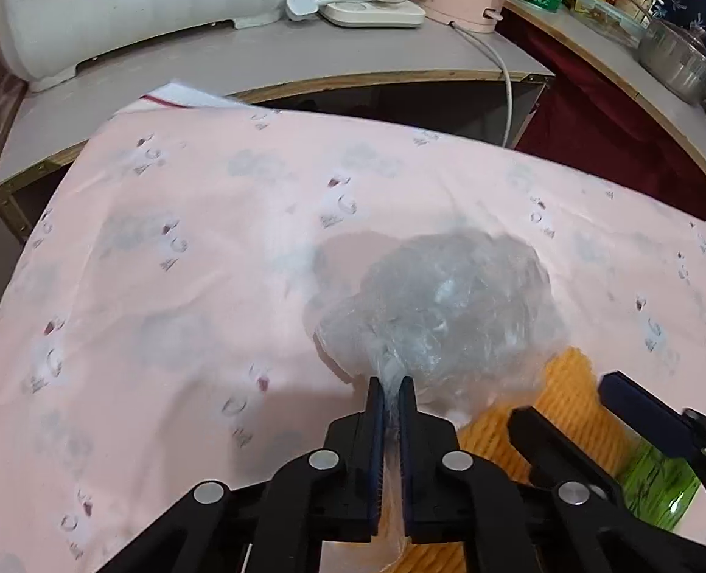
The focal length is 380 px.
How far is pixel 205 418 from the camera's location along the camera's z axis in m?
0.134

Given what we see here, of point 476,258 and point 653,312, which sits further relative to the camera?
point 653,312

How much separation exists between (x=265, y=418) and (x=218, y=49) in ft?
1.192

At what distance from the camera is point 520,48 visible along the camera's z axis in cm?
45.5

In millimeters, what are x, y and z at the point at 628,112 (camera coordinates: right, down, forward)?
(387, -256, 386)

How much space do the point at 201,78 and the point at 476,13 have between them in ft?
1.335

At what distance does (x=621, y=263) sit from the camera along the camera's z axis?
0.204 m

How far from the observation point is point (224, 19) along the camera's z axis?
12.89 inches

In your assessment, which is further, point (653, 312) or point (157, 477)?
point (653, 312)

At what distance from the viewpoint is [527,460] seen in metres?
0.112

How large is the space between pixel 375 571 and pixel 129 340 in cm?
13.7

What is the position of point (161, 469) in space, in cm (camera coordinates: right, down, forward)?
(-7.7, 7.1, 12.1)

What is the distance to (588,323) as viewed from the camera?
0.177 meters

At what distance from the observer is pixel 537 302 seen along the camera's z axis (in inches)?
5.49

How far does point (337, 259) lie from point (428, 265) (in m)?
0.052

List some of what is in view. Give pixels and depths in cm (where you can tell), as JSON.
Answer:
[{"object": "pink tablecloth", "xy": [178, 271], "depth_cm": 16.6}, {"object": "crumpled clear plastic bag", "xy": [439, 314]}, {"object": "net", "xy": [573, 399]}]

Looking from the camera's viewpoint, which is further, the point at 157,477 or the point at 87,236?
the point at 87,236

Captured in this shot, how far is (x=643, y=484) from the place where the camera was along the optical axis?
0.109 m
